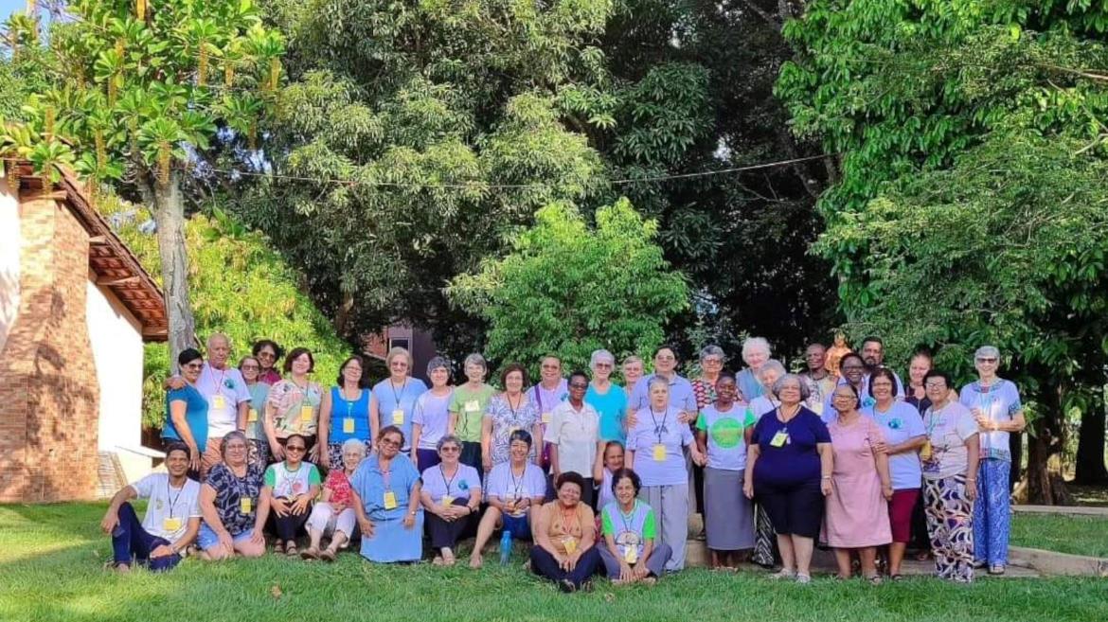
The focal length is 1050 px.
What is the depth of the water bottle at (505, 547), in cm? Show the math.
Endpoints: (506, 530), (505, 564)
Real span ~ 26.6 cm
Apparent span = sqrt((506 - 505)**2 + (564 - 530)**2) = 34 px
Distance from the camera = focal length * real span / apparent span = 1050 * 26.6 / 34 = 821.5 cm
